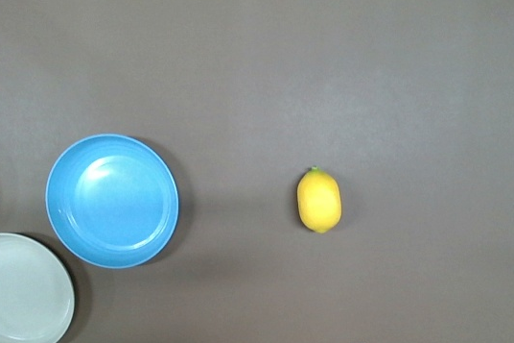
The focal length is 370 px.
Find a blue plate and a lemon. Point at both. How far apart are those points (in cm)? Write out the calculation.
Blue plate: at (112, 204), depth ~ 56.1 cm
Lemon: at (318, 200), depth ~ 49.6 cm
Difference in the image plane ~ 30.3 cm
Depth difference = 56.1 - 49.6 = 6.5 cm
Straight-line distance = sqrt(difference in the image plane**2 + depth difference**2) = sqrt(30.3**2 + 6.5**2) = 31.0 cm
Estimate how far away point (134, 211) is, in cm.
56.1
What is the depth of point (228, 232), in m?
0.568
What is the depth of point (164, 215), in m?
0.555
